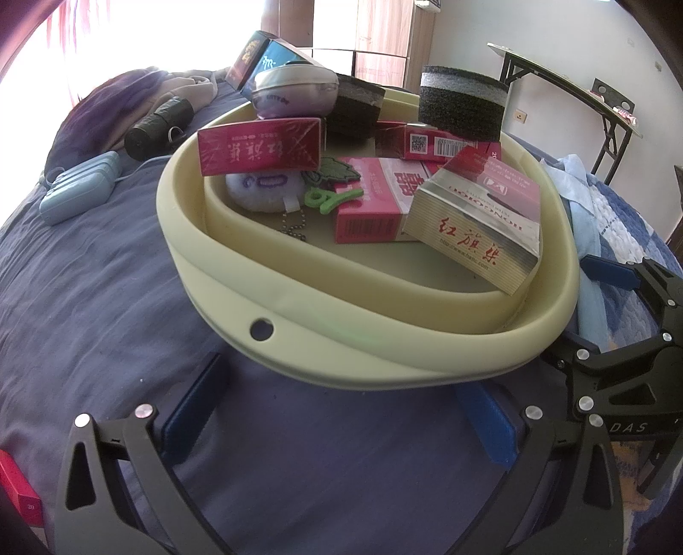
> Does the camera see the point at (215, 476) at a greater distance than the point at (161, 167)?
no
> What is the distance between the camera and the point at (353, 416)? Reply in plain English.
In camera coordinates, the point at (353, 416) has a depth of 3.6 inches.
> For my depth test, please say which of the point at (154, 201) and the point at (186, 433) is the farther object. Reply in plain English.
Of the pair the point at (154, 201) and the point at (186, 433), the one farther out is the point at (154, 201).
> I'd like to know the distance between the point at (186, 433) and the point at (161, 167). Reply in plain English.
In the real scene, the point at (186, 433) and the point at (161, 167) are separated by 9.0 inches, point to point.
> So how far away from us is the point at (363, 62) in this picture? Reply in plain English.
The point at (363, 62) sits 48.8 inches from the camera.
> How much is the distance from the point at (363, 62) to the point at (154, 201)? Reply in plain English.
The straight-line distance between the point at (363, 62) and the point at (154, 201) is 68.8 inches.
> Range to the point at (391, 76)? Reply in plain English.
In camera coordinates, the point at (391, 76) has a depth of 49.0 inches.
